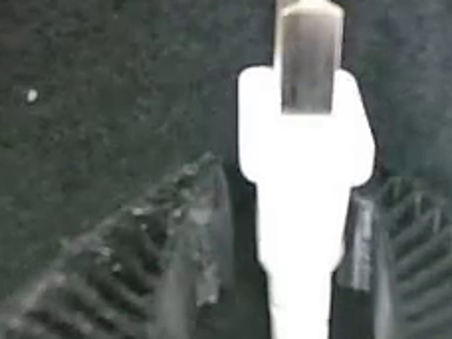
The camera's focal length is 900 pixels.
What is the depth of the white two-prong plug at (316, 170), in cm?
11.0
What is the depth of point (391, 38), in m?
0.12
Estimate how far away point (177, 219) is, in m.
0.11
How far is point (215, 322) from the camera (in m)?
0.12
